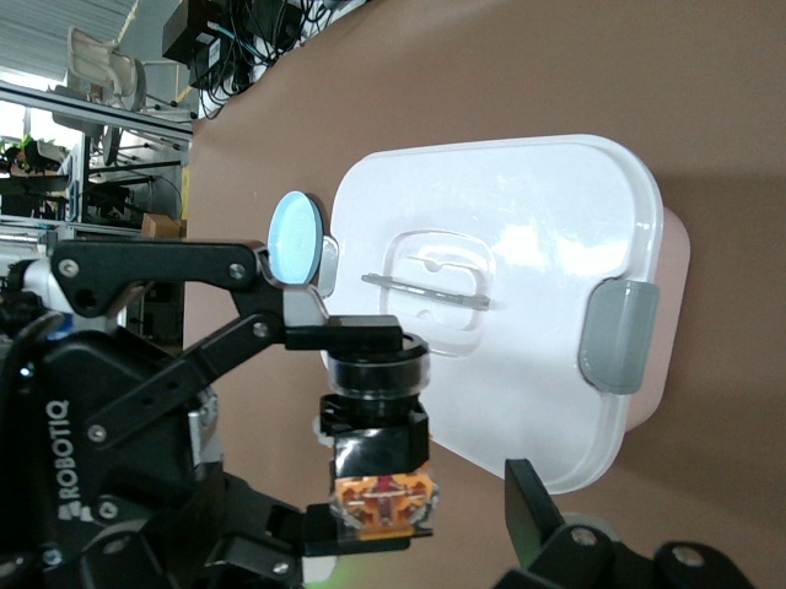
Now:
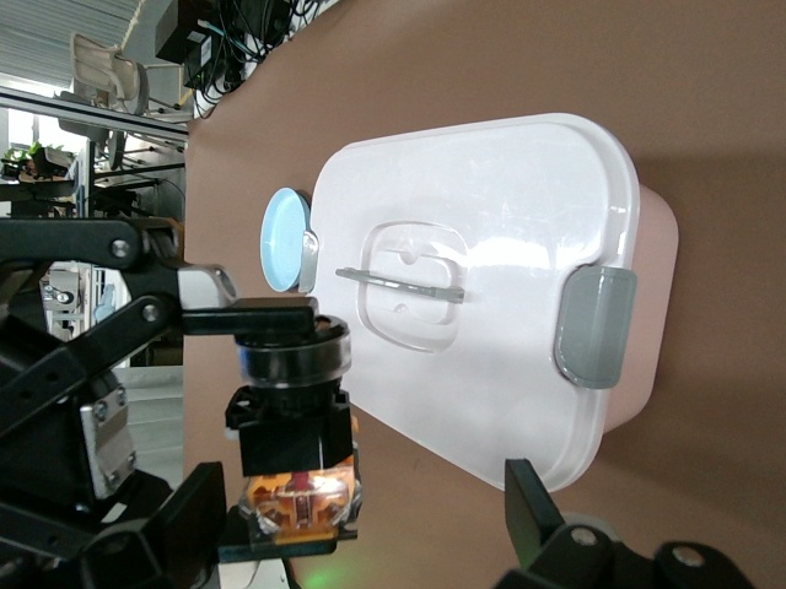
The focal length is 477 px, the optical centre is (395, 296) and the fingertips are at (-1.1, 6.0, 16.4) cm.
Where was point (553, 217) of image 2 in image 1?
[580, 233]
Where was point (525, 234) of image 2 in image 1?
[551, 248]
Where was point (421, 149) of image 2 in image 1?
[448, 162]
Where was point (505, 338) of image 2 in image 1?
[530, 345]
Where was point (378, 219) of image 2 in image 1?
[402, 227]
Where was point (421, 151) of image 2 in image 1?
[448, 164]
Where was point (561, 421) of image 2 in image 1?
[585, 424]
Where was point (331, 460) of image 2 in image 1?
[412, 465]
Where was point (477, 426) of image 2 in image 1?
[500, 427]
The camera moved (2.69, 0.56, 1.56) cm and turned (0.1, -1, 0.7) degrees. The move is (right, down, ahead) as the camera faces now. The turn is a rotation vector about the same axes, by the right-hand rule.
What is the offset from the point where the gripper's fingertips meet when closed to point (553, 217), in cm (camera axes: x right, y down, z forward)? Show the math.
Match in image 1: (580, 233)
Lens distortion: small
Without the rotation = (580, 233) rotated by (-0.1, 1, -0.7) degrees = (589, 231)
Parallax in x = 589 - 553 = 36 px
Pixels from centre = 589 - 395 = 194 px
Depth = (focal length · move right - pixels from centre · move ahead) / parallax = (477 · 2.69 - 194 · 1.56) / 36 = (1283.13 - 302.64) / 36 = 980.49 / 36 = 27.2 cm
Right of the camera = (x - centre x) · depth / focal length = (553 - 395) · 27.2 / 477 = 9.0 cm
Down from the camera = (y - centre y) · depth / focal length = (217 - 296) · 27.2 / 477 = -4.5 cm
Offset = (right, down, depth) - fingertips = (9.0, -4.5, 27.2) - (-1.1, 6.0, 16.4) = (10.1, -10.5, 10.8) cm
Is that point where the fingertips would close? no
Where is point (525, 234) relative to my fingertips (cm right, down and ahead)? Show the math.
Match in image 1: (551, 248)
Lens distortion: small
Without the rotation = (551, 248) rotated by (-0.1, 1, -0.7) degrees = (560, 247)
Parallax in x = 560 - 525 = 35 px
Pixels from centre = 560 - 395 = 165 px
Depth = (focal length · move right - pixels from centre · move ahead) / parallax = (477 · 2.69 - 165 · 1.56) / 35 = (1283.13 - 257.4) / 35 = 1025.73 / 35 = 29.3 cm
Right of the camera = (x - centre x) · depth / focal length = (525 - 395) · 29.3 / 477 = 8.0 cm
Down from the camera = (y - centre y) · depth / focal length = (234 - 296) · 29.3 / 477 = -3.8 cm
Offset = (right, down, depth) - fingertips = (8.0, -3.8, 29.3) - (-1.1, 6.0, 16.4) = (9.1, -9.8, 12.9) cm
Is that point where the fingertips would close? no
